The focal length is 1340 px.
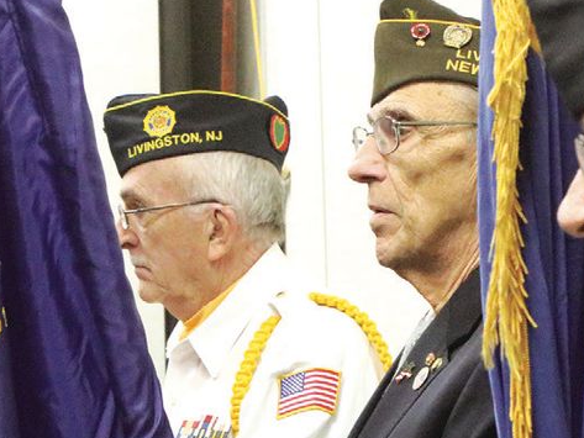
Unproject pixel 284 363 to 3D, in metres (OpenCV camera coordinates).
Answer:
(-0.01, 0.24, 2.27)

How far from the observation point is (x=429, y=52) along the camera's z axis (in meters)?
2.02

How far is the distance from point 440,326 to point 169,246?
1.00 metres

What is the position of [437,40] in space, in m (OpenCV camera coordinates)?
(0.22, -0.27, 2.02)

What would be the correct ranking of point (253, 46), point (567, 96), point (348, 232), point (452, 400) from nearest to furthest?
point (567, 96), point (452, 400), point (348, 232), point (253, 46)

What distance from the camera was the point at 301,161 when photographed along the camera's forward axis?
3538 millimetres

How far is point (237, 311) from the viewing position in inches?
101

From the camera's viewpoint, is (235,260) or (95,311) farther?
(235,260)

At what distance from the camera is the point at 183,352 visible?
263 centimetres

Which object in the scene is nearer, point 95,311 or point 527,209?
point 527,209

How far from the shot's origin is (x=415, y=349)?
6.00 ft

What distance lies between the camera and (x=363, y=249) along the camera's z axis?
3130 millimetres

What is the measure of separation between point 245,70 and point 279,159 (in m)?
1.45

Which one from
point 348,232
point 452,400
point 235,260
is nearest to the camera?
point 452,400

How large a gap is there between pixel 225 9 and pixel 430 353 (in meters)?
2.59

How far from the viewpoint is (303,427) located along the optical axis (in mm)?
2147

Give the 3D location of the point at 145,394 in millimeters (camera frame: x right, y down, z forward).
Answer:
(-177, 213, 1649)

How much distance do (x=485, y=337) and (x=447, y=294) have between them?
2.49 feet

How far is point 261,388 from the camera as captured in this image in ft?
7.48

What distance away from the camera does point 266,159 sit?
2.80 metres

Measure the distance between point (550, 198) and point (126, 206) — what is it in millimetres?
1718

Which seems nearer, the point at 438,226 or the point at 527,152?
the point at 527,152

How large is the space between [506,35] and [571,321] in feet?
0.92
